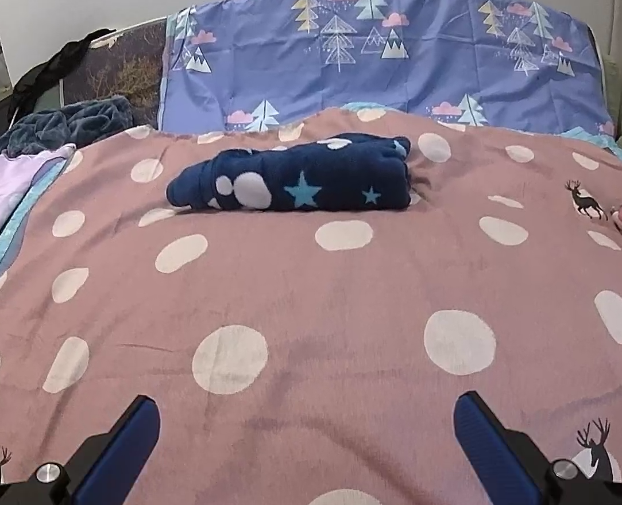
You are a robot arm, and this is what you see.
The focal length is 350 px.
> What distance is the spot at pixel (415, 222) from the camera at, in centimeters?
42.3 centimeters
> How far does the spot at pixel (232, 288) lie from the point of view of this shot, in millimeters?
358 millimeters
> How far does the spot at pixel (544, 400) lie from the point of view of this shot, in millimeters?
223 millimeters
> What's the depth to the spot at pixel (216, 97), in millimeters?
949 millimeters
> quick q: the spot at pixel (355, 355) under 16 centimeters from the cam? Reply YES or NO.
NO
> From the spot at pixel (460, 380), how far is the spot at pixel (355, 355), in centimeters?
9.0 centimeters
